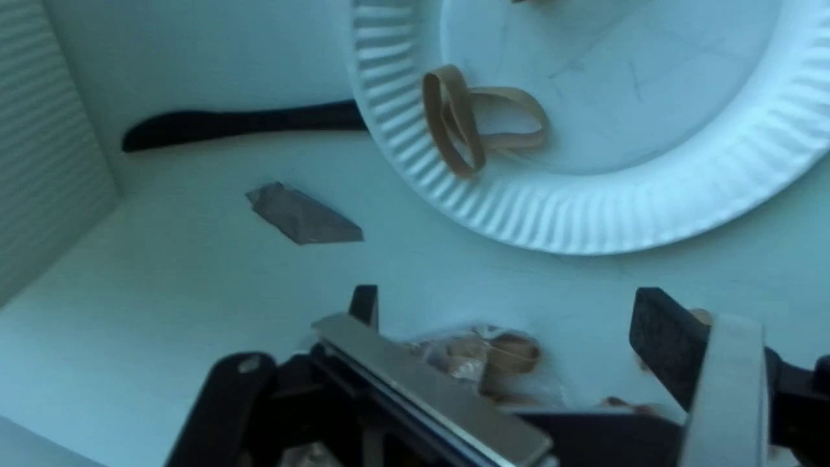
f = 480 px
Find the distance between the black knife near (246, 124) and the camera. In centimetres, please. 26.3
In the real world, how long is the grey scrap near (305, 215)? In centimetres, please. 6.5
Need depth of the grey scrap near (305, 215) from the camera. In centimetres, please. 29.7
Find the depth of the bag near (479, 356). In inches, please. 12.1
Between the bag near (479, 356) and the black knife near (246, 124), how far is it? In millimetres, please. 199
